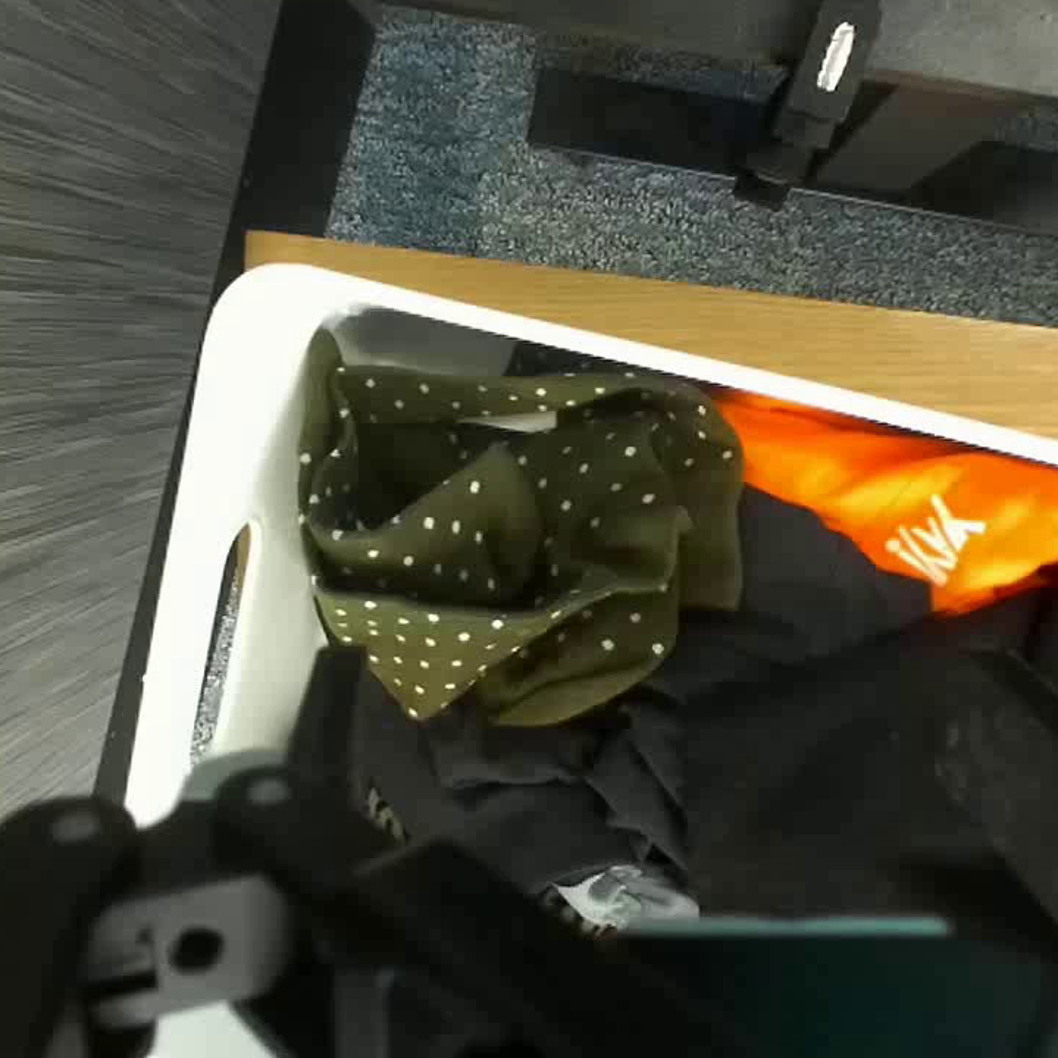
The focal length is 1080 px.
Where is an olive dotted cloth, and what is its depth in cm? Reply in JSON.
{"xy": [528, 529], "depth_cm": 40.6}
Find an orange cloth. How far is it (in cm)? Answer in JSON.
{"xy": [925, 498], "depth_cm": 39.7}
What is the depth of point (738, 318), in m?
0.462
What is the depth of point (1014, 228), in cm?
104.4
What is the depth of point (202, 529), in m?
0.375
